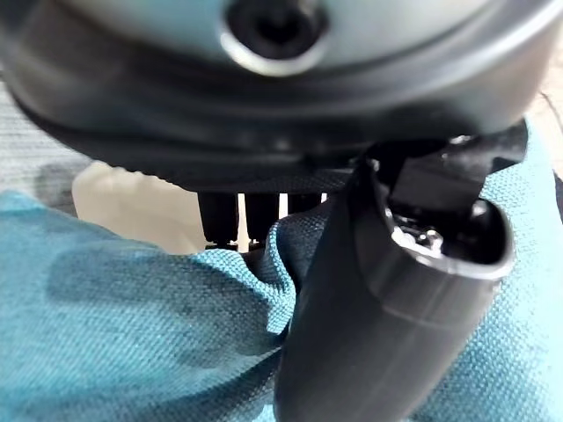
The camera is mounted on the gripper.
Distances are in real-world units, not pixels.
how far pixel (x=380, y=98) from pixel (x=209, y=47)
Round it.
Estimated: 3 centimeters.
which is deeper pixel (x=363, y=317) or pixel (x=209, y=47)
Looks like pixel (x=363, y=317).
Can you tell if pixel (x=380, y=98) is more than 10 centimeters away from the camera?
no
I'd like the distance from the camera to pixel (x=469, y=88). Round it.
Pixel (x=469, y=88) sits about 5 centimeters away.
Determine whether pixel (x=522, y=294) is positioned farther from the camera than pixel (x=477, y=76).
yes
